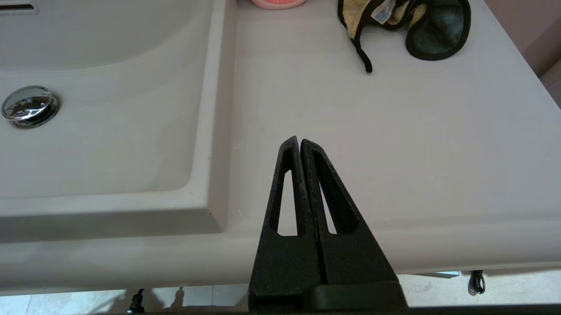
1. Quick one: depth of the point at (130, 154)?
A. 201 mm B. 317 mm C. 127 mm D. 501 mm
B
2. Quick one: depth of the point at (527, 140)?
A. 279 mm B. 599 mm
A
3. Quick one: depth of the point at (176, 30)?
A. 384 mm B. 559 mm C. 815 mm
A
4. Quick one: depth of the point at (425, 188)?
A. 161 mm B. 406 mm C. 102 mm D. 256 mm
D
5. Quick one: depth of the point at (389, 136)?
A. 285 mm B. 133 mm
A
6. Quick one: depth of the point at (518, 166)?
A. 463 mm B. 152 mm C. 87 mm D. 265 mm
D
